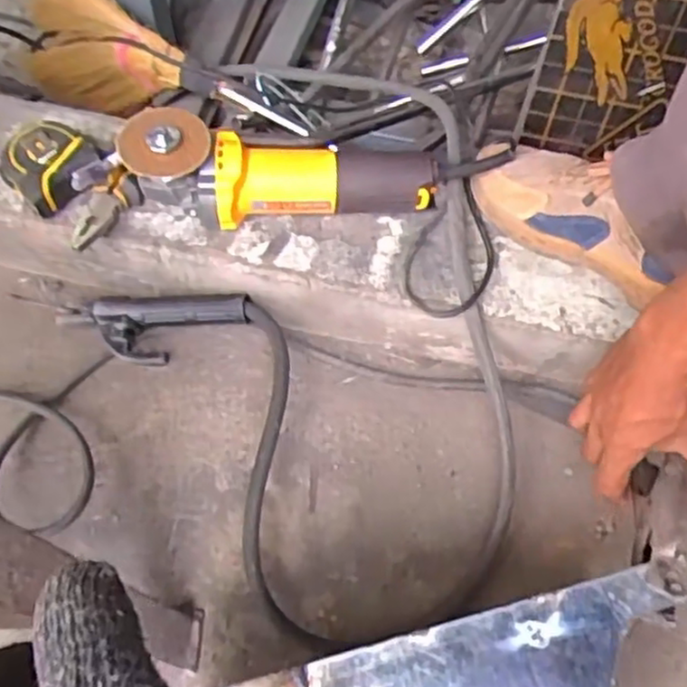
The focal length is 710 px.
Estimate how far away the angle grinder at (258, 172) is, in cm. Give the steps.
Endpoints: (115, 144), (434, 204)
True size ≈ 29.3 cm
Apparent size = √((434 - 115)² + (204 - 144)²) = 325 px
Depth = focal length × true size / apparent size = 710 × 29.3 / 325 = 64.0 cm
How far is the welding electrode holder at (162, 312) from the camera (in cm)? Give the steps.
Endpoints: (56, 322), (248, 318)
True size ≈ 18.7 cm
Apparent size = √((248 - 56)² + (322 - 318)²) = 192 px
Depth = focal length × true size / apparent size = 710 × 18.7 / 192 = 69.2 cm
